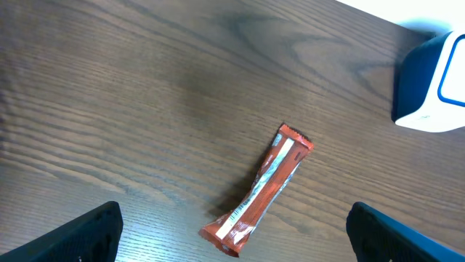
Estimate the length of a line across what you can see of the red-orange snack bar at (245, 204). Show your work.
Real size ≈ 17.4 cm
Endpoints: (216, 247), (296, 132)
Size in the image = sqrt((296 - 216)^2 + (247 - 132)^2) = 140 px
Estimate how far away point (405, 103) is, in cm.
33.7
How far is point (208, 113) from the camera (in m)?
0.306
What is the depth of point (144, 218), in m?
0.274
